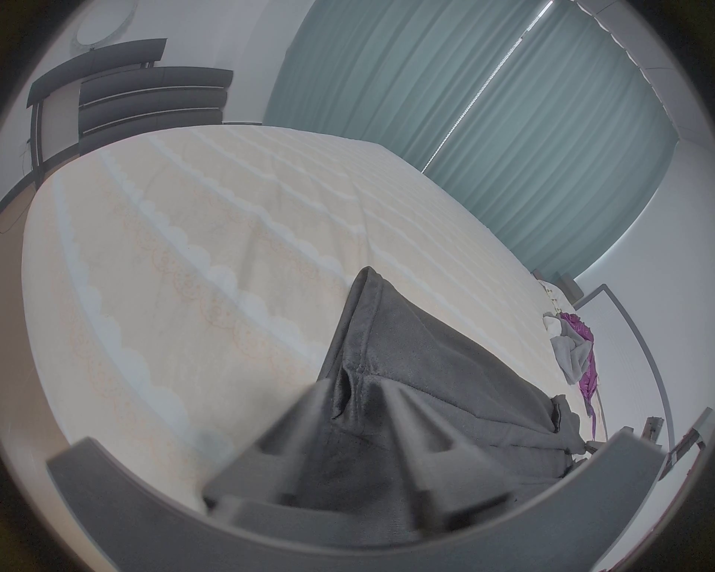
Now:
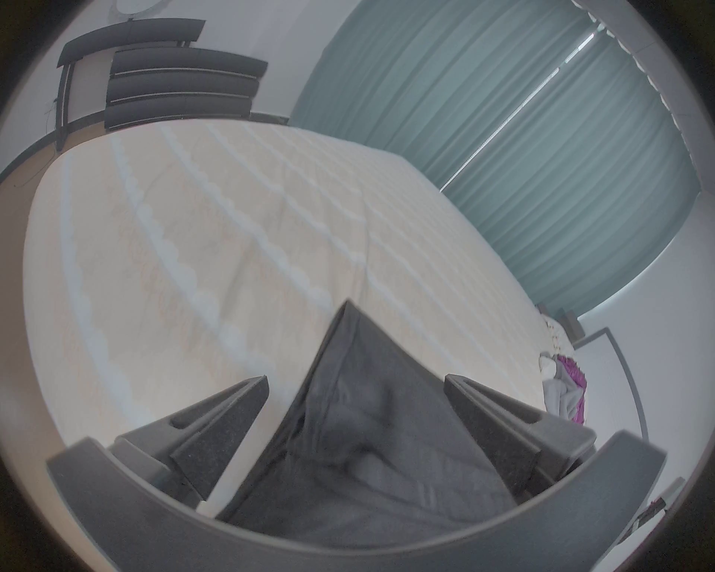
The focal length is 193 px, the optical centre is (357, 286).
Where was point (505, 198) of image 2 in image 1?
[486, 171]
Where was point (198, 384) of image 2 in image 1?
[223, 355]
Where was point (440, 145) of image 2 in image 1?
[416, 128]
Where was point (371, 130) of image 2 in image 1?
[345, 123]
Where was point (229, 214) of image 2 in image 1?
[231, 201]
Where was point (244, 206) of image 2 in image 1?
[243, 194]
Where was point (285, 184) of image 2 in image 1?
[277, 173]
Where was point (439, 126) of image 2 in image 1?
[412, 110]
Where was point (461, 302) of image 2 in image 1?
[460, 266]
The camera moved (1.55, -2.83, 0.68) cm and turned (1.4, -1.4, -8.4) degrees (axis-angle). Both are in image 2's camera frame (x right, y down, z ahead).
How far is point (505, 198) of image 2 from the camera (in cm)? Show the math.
Match in image 1: (486, 171)
Lens distortion: too large to triangulate
Estimated depth ≈ 111.4 cm
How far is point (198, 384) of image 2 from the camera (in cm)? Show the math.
Match in image 1: (223, 355)
Lens distortion: too large to triangulate
Estimated depth ≈ 8.7 cm
